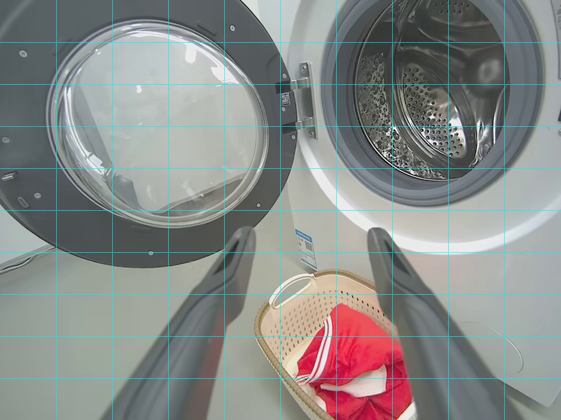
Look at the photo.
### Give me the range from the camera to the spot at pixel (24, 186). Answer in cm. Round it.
39 cm

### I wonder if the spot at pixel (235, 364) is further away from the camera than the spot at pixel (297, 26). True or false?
true

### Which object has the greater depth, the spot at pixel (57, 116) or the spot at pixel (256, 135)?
the spot at pixel (256, 135)

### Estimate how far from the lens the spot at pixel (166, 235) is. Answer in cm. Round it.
50 cm

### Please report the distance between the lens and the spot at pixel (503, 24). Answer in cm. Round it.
30 cm

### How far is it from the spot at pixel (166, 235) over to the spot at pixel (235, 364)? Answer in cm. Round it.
33 cm

